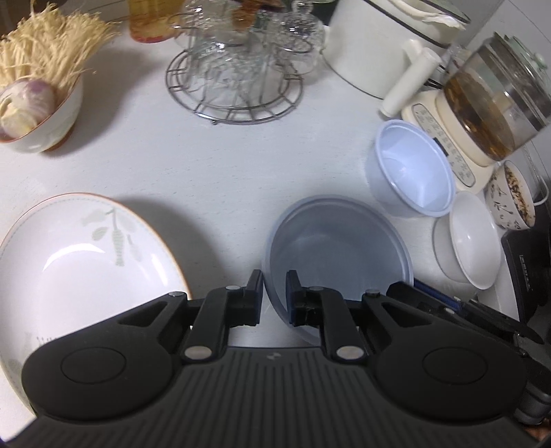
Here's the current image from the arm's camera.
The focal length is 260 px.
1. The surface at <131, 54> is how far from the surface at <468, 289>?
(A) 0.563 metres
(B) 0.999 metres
(A)
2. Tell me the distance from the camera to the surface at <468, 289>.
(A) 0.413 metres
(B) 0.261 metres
(B)
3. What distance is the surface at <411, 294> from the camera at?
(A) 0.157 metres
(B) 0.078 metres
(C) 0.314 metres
(A)
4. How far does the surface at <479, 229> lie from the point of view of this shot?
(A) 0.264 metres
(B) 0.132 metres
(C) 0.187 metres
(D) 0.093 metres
(A)
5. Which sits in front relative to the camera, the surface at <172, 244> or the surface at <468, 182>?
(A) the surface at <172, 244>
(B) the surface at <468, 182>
(A)
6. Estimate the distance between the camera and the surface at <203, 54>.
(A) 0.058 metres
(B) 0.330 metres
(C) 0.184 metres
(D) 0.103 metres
(C)
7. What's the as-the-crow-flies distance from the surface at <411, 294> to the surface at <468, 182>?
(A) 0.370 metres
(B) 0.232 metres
(B)
